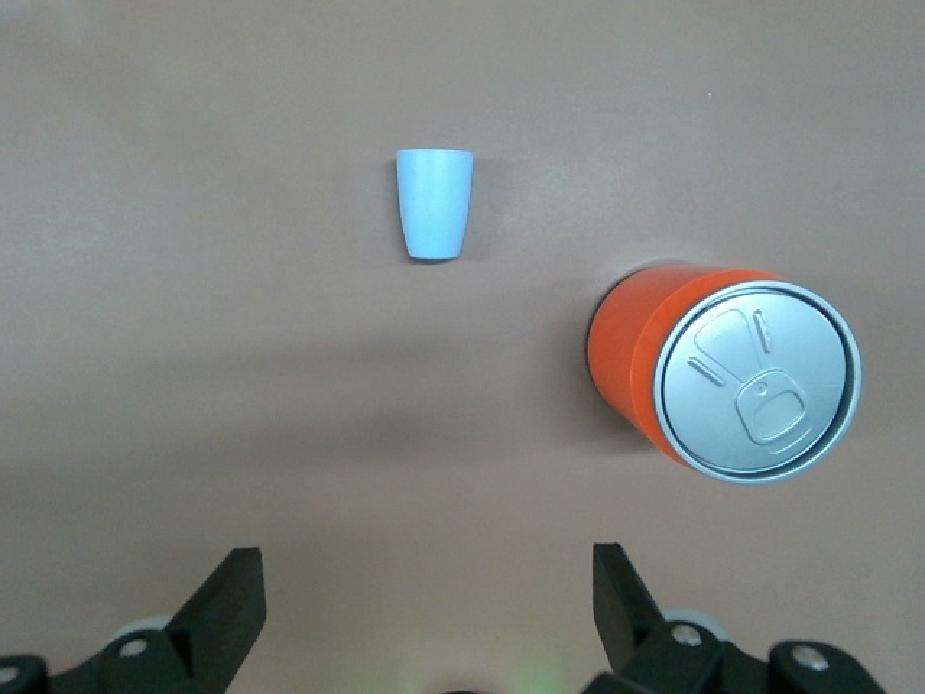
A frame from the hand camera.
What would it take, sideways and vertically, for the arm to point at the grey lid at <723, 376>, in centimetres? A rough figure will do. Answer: right by 22 cm, up by 1 cm
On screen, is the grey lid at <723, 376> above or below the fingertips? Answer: above
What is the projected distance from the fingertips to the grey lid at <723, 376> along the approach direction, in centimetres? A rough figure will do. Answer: approximately 28 cm
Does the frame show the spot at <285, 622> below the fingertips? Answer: yes
